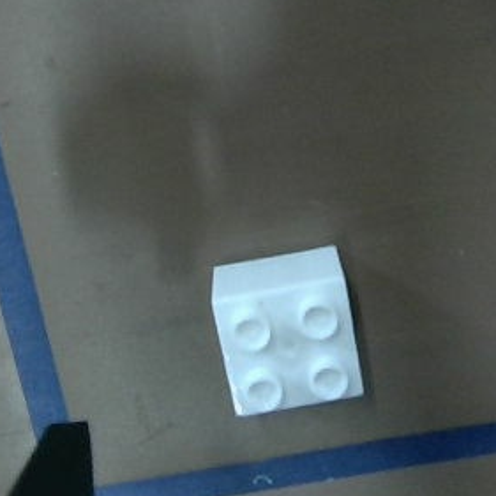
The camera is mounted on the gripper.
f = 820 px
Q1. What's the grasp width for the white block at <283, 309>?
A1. 3.2 cm

